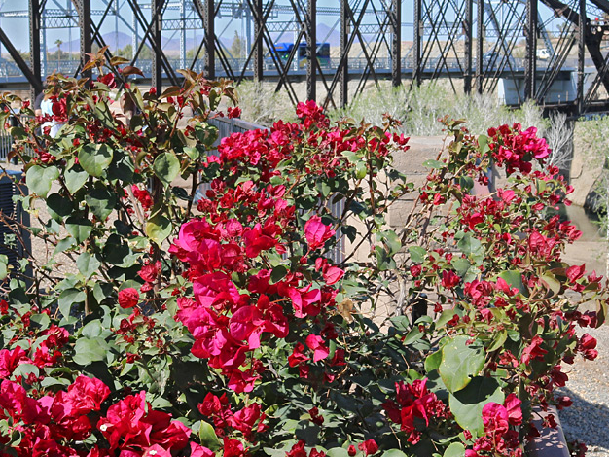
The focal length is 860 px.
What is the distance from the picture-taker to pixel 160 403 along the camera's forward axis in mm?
1984

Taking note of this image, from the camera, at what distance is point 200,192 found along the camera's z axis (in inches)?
275

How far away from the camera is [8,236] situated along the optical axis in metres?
3.27

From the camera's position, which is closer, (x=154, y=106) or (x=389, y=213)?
(x=154, y=106)

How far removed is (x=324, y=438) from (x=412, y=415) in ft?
0.80

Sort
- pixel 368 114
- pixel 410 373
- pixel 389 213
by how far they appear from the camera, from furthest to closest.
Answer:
pixel 368 114, pixel 389 213, pixel 410 373

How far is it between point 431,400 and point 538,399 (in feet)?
2.43

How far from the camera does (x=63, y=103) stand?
253cm

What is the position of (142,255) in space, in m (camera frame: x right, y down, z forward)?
(-0.50, 0.08, 2.66)

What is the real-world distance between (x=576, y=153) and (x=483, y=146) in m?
48.6

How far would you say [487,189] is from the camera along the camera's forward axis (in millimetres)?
4959

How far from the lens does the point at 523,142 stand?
3.82 m

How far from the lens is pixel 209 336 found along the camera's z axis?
1768mm

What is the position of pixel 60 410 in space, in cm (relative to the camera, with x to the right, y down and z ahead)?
(-53, 40, 183)

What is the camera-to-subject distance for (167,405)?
78.5 inches

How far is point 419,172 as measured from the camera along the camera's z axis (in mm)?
6995

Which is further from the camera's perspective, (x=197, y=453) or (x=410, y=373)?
(x=410, y=373)

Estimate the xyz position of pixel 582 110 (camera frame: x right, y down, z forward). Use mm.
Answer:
(15049, -6381, 48416)

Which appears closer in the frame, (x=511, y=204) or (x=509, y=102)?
(x=511, y=204)

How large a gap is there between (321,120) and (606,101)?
50418 mm

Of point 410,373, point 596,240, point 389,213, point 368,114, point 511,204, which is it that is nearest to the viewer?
point 410,373

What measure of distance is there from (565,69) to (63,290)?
199ft

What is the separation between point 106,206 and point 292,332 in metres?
0.75
